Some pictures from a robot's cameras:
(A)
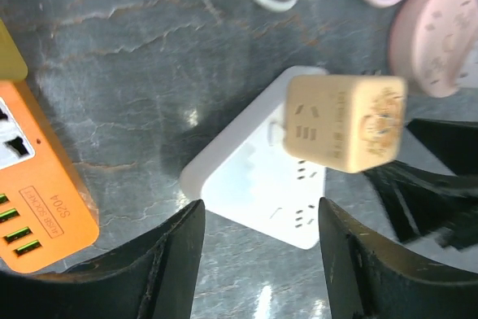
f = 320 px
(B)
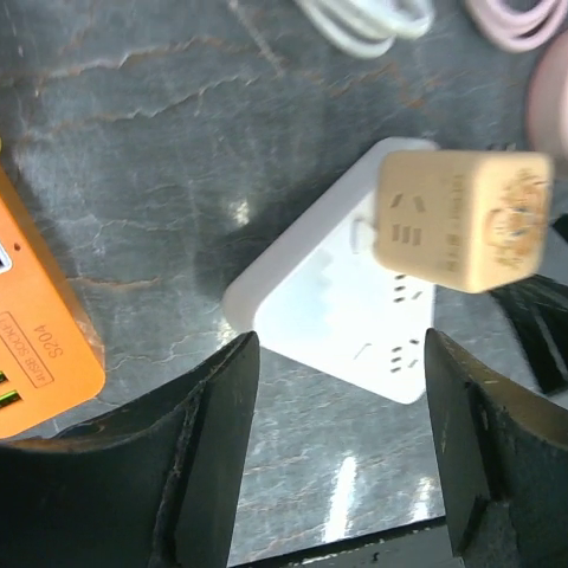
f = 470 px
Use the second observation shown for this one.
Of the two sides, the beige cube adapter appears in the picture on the right.
